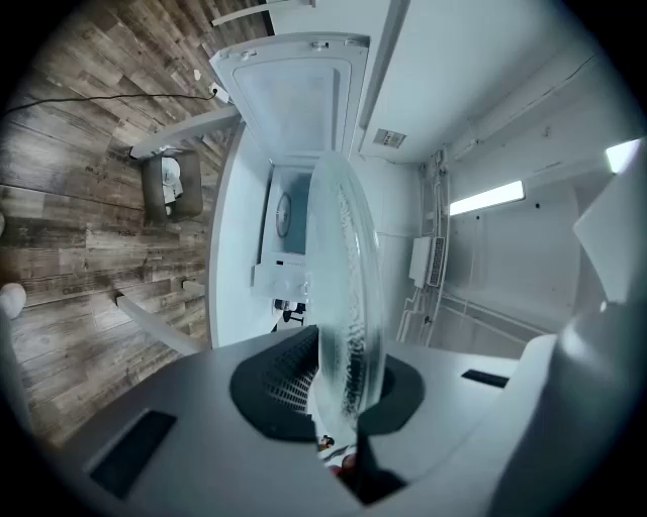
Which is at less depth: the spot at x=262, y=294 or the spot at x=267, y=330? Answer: spot at x=262, y=294
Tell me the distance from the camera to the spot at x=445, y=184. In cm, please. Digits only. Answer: 246.4
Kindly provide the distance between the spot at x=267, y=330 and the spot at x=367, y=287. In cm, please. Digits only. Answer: 70.4
